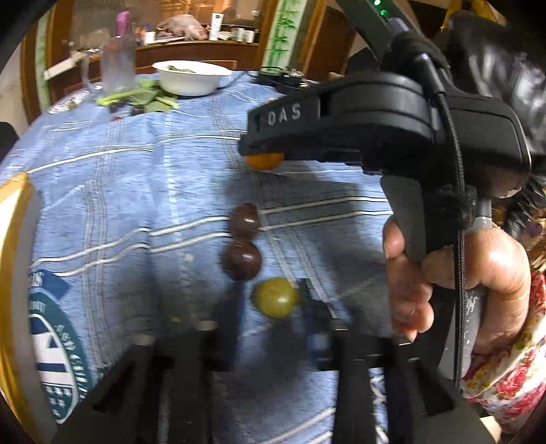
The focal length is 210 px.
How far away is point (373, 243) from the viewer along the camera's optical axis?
0.176 metres

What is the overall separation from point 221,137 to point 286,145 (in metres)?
0.168

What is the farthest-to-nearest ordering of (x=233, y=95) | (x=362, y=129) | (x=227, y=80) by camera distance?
(x=227, y=80), (x=233, y=95), (x=362, y=129)

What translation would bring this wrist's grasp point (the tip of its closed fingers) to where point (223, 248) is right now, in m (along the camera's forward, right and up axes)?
(0.012, -0.033, 0.022)

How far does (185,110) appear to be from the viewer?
26.0 cm

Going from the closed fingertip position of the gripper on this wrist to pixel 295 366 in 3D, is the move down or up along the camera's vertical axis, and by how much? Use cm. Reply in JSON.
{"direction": "down", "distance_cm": 4.5}

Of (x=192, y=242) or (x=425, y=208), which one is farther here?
(x=192, y=242)

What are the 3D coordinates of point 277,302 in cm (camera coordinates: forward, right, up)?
(11.1, 0.3, -4.0)

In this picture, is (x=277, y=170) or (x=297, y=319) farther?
(x=277, y=170)

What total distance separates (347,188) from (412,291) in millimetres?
153

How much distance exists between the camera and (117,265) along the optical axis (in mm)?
113

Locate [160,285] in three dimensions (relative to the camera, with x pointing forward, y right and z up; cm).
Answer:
(11.6, -7.0, -3.5)

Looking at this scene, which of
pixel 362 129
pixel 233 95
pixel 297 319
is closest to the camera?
pixel 362 129

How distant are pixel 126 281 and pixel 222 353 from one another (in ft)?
0.294

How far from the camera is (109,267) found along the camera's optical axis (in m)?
0.111

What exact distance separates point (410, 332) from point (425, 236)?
0.050 m

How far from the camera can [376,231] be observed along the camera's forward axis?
0.187 metres

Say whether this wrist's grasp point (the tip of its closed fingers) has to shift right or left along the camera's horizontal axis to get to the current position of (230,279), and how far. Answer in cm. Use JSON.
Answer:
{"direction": "left", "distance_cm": 2.6}

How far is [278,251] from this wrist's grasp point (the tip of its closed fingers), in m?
0.029

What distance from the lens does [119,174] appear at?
0.531 ft

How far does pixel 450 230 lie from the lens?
0.207 ft

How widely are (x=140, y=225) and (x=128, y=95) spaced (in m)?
0.333

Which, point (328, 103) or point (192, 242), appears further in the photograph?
point (192, 242)

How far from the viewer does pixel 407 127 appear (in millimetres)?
45

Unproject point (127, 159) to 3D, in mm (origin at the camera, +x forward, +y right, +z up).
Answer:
(175, -154, 75)

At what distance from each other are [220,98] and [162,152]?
7.84 inches

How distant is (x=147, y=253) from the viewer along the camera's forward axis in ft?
0.410
